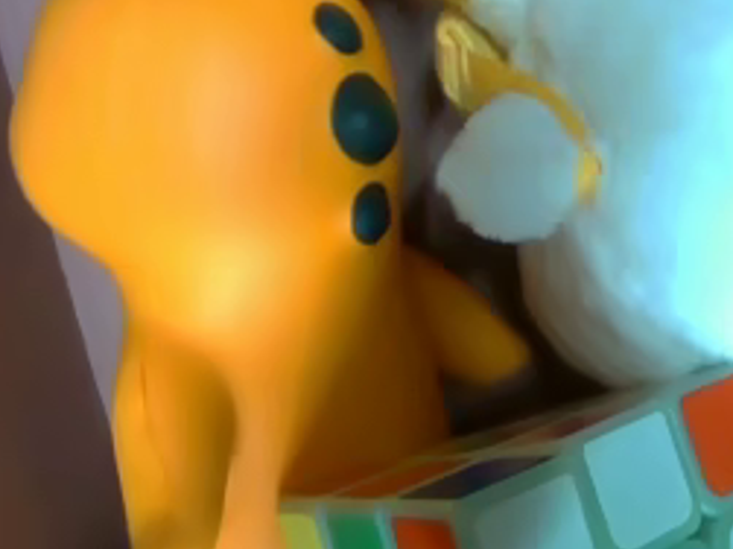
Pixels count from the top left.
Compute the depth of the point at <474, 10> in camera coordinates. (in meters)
About 0.156 meters.

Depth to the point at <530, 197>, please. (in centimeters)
About 14.8 centimeters.

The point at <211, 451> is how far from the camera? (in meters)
About 0.158 meters.

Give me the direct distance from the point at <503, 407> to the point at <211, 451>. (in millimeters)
About 55 millimeters.

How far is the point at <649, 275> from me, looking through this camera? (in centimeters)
About 14.1 centimeters.

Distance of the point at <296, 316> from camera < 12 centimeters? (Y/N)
N.

